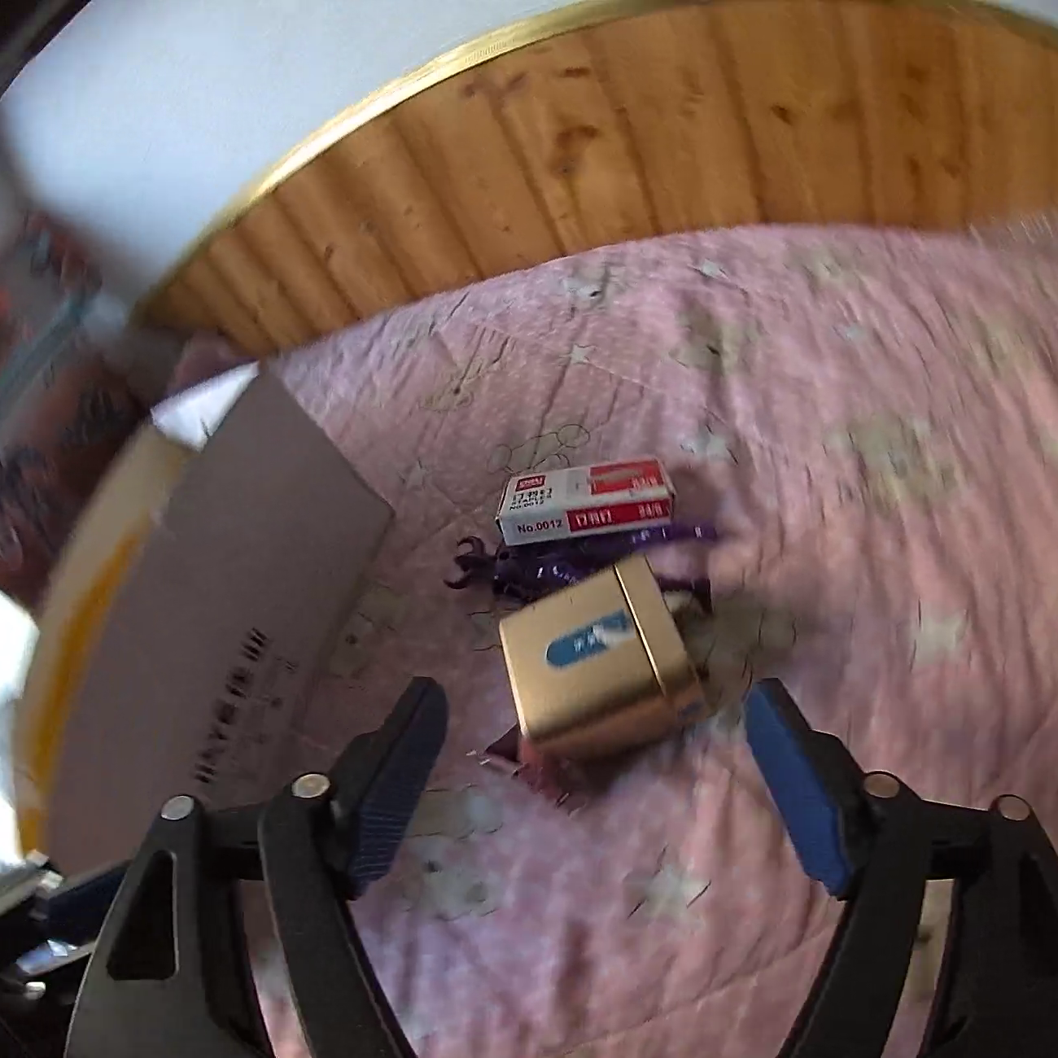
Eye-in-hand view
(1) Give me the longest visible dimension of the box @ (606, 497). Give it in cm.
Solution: 7.0 cm
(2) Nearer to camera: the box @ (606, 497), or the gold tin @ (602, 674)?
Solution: the gold tin
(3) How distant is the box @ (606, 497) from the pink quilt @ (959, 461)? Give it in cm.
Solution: 15.9 cm
